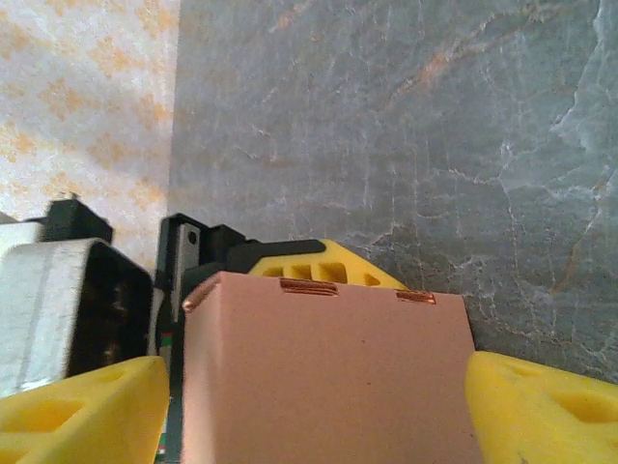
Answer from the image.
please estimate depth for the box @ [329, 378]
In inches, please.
I'd say 4.1in.
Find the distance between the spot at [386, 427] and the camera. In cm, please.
Depth: 10.5cm.
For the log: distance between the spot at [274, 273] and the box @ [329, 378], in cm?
It's about 5.7cm.
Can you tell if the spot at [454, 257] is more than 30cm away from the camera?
No.
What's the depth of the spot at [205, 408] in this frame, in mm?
The spot at [205, 408] sits about 94mm away.
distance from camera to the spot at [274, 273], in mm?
150mm from the camera.
